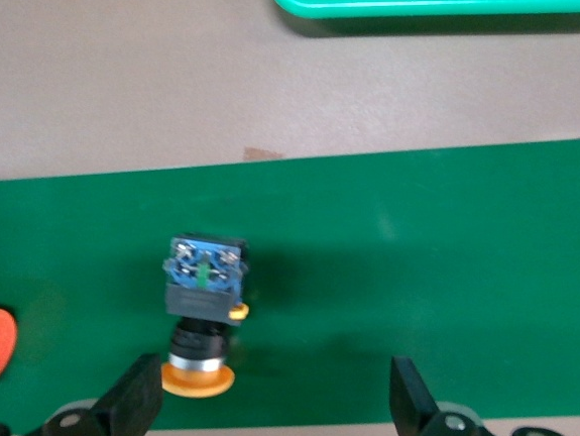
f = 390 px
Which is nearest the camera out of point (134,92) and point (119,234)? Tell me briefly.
Of point (134,92) and point (119,234), the shallower in depth is point (119,234).

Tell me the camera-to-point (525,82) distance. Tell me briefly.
Point (525,82) sits 0.257 metres from the camera.

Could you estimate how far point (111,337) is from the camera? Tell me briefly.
Measured from the camera, point (111,337) is 0.221 metres away.

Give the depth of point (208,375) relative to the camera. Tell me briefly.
The estimated depth of point (208,375) from the camera is 0.183 metres.

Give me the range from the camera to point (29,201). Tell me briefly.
The camera is separated from point (29,201) by 0.219 metres.

